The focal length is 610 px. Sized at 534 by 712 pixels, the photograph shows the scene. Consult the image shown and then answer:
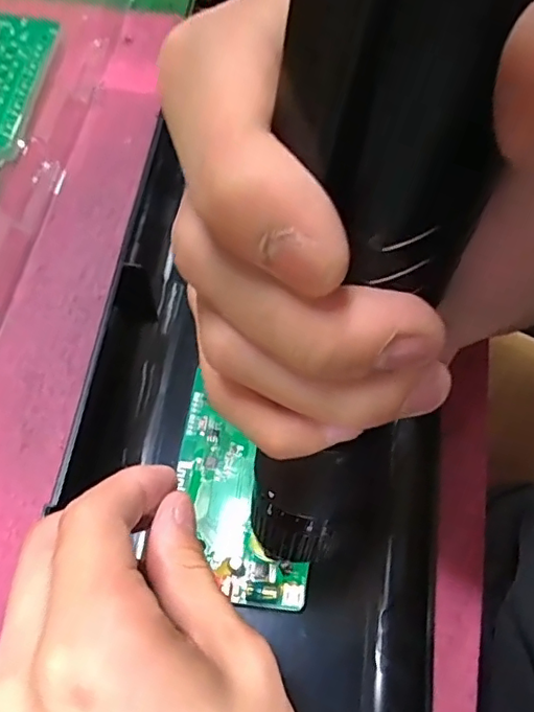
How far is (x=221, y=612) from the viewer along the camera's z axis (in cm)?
15.5

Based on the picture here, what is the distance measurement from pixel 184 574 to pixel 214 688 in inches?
1.62

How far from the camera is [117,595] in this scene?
0.408 feet

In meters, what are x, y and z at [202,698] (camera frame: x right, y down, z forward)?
(-0.014, 0.075, 0.120)

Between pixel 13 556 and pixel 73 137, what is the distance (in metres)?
0.24

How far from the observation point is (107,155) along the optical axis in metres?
0.37

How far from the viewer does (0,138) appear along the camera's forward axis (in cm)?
36.4

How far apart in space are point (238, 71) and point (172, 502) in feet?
0.39

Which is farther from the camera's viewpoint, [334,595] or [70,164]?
[70,164]

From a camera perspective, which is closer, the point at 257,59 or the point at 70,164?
the point at 257,59

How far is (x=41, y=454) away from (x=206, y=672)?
0.17 meters

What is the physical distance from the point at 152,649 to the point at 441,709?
0.484 ft

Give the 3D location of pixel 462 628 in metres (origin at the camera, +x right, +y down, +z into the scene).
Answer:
(0.078, 0.109, 0.225)

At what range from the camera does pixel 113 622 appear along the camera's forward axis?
0.387 feet

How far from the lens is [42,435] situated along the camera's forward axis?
272mm

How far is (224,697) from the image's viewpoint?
4.94 inches

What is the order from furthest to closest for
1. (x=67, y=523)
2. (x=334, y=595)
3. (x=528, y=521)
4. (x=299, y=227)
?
(x=528, y=521), (x=334, y=595), (x=67, y=523), (x=299, y=227)

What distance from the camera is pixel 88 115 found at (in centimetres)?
38.4

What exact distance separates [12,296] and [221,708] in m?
0.24

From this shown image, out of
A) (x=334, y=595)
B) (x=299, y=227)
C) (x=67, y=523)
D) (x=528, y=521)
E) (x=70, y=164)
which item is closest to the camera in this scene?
(x=299, y=227)

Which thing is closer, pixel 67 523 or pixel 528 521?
pixel 67 523

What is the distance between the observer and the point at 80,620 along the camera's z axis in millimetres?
117

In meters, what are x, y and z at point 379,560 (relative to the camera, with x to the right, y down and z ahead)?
(0.045, 0.082, 0.230)
